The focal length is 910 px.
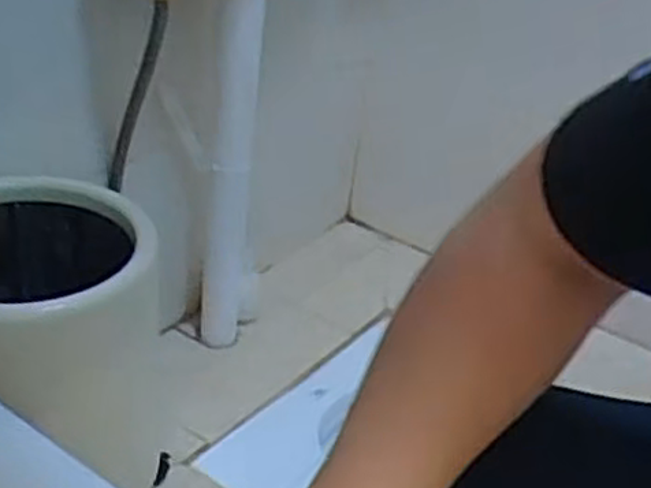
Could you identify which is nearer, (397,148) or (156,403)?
(156,403)

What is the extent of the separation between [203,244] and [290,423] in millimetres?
283

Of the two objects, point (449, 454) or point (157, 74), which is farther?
point (157, 74)

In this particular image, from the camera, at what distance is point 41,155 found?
1018mm

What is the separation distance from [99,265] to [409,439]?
493 millimetres

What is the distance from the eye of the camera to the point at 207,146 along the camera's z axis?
3.679 feet

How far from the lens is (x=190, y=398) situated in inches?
42.70

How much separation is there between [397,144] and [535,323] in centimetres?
106.6

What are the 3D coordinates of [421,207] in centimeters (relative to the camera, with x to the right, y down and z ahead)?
(16.4, -6.2, 159.7)

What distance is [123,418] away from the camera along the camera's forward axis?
1000 mm

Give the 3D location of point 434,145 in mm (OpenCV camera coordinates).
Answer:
(176, -159, 1531)

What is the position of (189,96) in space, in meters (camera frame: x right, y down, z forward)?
(-0.158, -0.169, 1.057)

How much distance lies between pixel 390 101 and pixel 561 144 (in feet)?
3.41

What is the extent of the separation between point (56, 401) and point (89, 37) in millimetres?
384

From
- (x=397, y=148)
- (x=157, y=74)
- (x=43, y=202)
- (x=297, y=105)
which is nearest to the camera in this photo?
(x=43, y=202)

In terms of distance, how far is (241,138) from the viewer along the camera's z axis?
1.23 m

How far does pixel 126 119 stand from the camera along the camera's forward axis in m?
1.02

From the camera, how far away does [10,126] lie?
981 mm

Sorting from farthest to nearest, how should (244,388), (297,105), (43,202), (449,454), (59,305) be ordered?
(297,105) → (244,388) → (43,202) → (59,305) → (449,454)

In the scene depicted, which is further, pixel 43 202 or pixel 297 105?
pixel 297 105

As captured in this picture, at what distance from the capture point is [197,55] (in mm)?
1014

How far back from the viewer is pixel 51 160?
1.03 metres

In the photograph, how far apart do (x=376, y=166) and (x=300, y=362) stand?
0.40m
